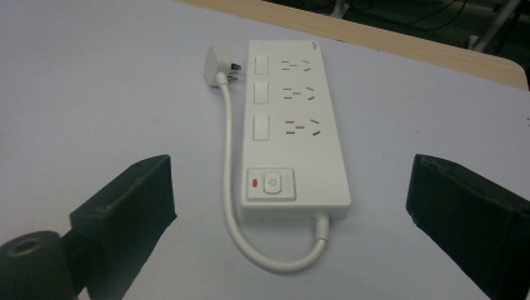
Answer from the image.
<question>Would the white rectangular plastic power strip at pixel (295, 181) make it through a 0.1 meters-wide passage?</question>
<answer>Yes.</answer>
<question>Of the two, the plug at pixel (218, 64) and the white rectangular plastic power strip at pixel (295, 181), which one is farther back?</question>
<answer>plug</answer>
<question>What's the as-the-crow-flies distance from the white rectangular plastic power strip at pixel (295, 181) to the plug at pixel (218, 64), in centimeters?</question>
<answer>15.5</answer>
